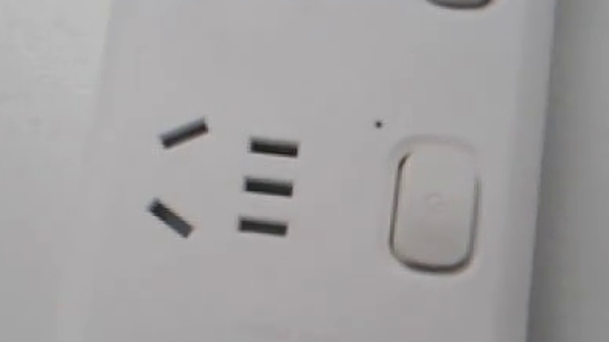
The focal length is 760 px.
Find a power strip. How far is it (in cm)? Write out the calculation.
Position in the image: (295, 313)
Edges: (80, 199), (532, 239)
Apparent size = sqrt((532 - 80)^2 + (239 - 199)^2) = 454 px
True size: about 6.8 cm
Depth = focal length * true size / apparent size = 760 * 6.8 / 454 = 11.4 cm
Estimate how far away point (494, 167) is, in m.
0.114
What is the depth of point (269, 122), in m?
0.114
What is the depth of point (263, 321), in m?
0.110
